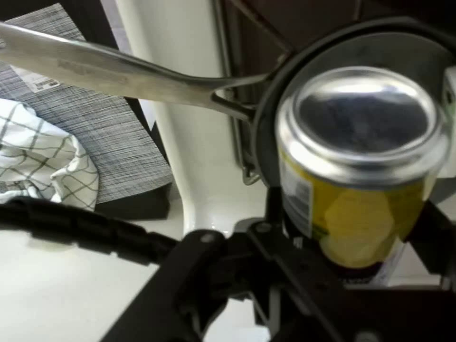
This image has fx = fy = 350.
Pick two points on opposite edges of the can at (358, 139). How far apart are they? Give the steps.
True span ≈ 7.0 cm
Edge pixels: (313, 239), (390, 71)
Span in the image = √((390 - 313)² + (239 - 71)²) = 185 px
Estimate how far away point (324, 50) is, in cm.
24.8
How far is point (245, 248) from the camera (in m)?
0.117
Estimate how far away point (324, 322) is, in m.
0.077
